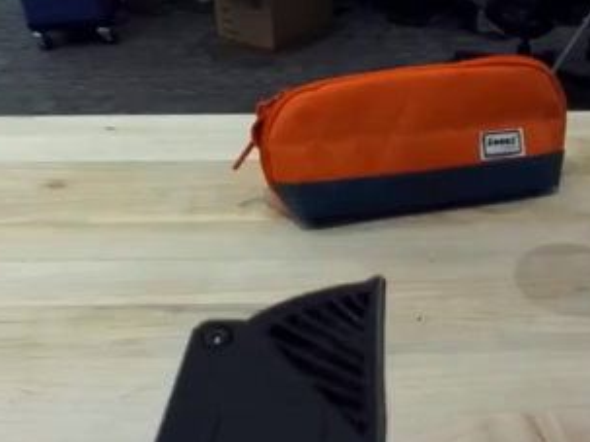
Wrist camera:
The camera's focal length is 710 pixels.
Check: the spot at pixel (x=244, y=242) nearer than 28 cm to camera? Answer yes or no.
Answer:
no
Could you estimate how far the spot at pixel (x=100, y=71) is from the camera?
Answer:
322.0 cm.
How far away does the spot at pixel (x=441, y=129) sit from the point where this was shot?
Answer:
The camera is 49.3 cm from the spot at pixel (x=441, y=129).
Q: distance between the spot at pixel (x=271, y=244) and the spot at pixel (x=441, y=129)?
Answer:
Roughly 14.3 cm.
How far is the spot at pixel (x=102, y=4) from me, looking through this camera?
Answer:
I'd say 344.2 cm.
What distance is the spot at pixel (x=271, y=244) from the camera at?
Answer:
Roughly 48.8 cm from the viewpoint.
